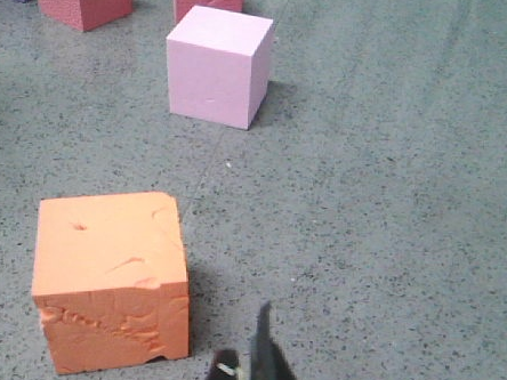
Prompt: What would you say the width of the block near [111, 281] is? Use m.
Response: 0.062 metres

